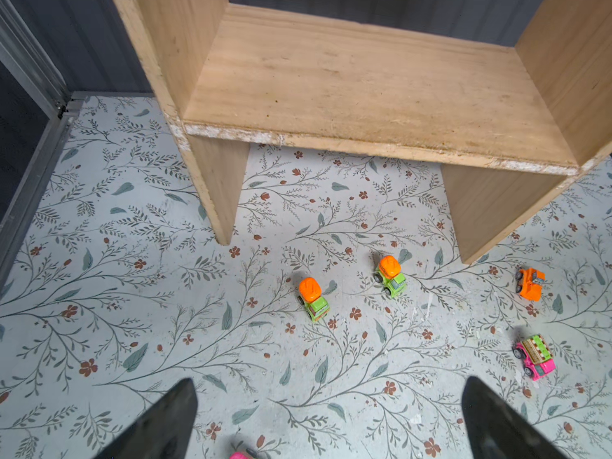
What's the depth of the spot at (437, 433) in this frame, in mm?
321 mm
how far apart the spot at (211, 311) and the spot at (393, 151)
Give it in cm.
29.8 cm
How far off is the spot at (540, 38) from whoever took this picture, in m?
0.308 m
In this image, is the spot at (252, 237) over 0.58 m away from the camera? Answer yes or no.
no
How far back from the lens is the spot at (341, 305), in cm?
39.3 cm
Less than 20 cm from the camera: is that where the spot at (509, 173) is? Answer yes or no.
no
